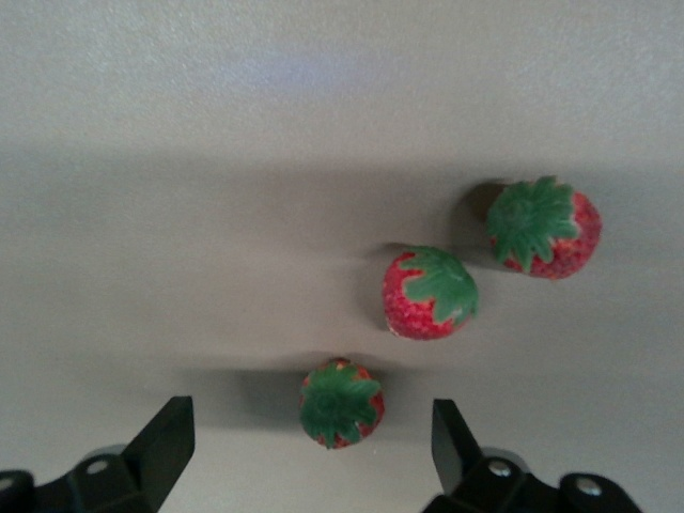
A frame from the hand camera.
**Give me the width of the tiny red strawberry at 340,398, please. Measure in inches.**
Approximately 1.2 inches

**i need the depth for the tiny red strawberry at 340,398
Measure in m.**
Approximately 0.143 metres

